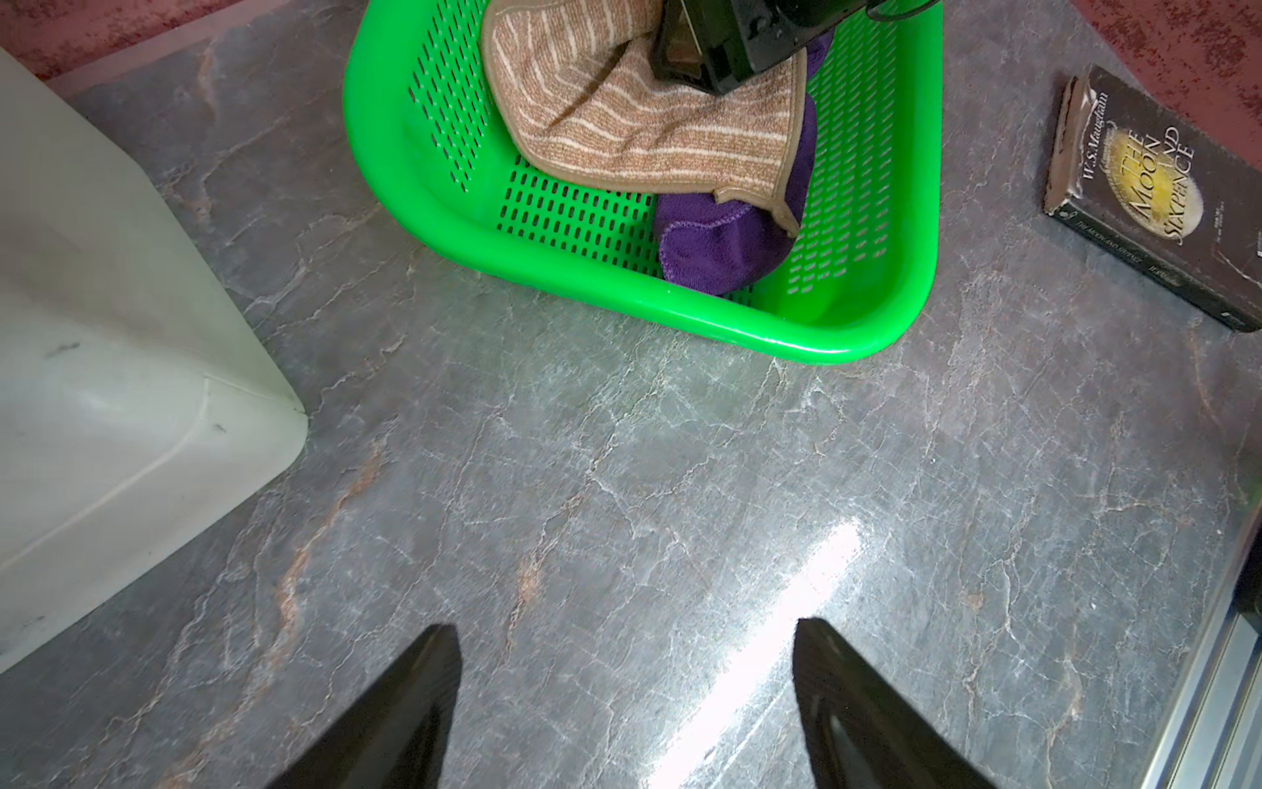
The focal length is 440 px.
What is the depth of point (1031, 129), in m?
0.398
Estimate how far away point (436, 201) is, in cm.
16.9
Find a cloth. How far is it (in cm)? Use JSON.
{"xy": [725, 244], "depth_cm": 28.3}
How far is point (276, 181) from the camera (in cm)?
25.2
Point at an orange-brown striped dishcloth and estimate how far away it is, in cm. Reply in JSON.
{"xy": [615, 129], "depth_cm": 28.3}
